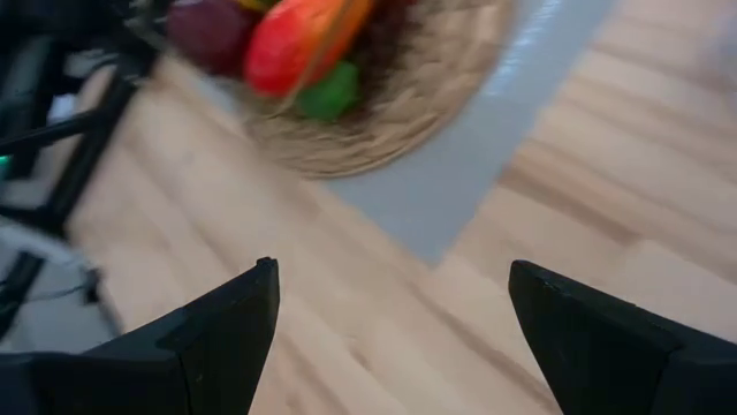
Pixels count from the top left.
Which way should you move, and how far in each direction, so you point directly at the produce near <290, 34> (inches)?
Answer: Translate 2.6 inches left and 3.2 inches up.
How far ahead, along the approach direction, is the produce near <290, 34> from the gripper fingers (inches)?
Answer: Close to 8.1 inches.
